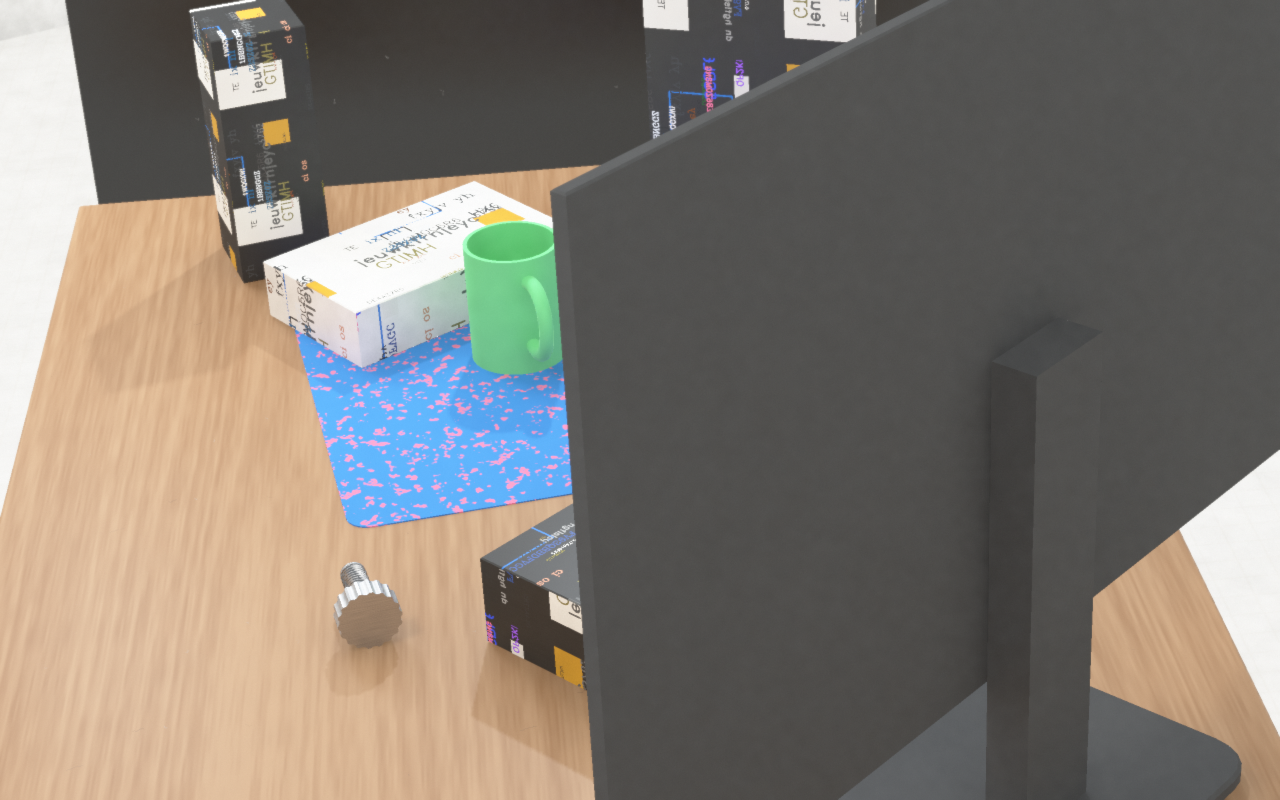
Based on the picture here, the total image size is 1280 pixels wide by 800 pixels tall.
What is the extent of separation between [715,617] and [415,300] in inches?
30.70

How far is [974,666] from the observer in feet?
4.32

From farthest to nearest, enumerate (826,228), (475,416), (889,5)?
(889,5) > (475,416) > (826,228)

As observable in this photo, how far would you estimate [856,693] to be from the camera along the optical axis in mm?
1240

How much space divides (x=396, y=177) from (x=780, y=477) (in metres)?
1.22

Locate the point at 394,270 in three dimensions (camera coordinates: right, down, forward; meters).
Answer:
(-0.174, -0.092, 1.895)

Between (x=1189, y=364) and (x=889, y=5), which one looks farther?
(x=889, y=5)

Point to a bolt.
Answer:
[366,609]

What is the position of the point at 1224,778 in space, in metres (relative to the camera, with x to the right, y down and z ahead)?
(0.305, 0.197, 1.396)

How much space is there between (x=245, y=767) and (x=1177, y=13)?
638 mm

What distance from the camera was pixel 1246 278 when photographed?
4.657 feet

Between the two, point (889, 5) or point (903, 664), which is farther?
point (889, 5)

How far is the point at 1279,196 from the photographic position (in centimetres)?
142.1

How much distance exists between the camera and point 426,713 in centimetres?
150.0

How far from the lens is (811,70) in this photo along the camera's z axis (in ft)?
3.52

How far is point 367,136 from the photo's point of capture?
2289mm

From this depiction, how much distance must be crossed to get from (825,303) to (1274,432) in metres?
0.47

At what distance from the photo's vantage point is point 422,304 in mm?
1878
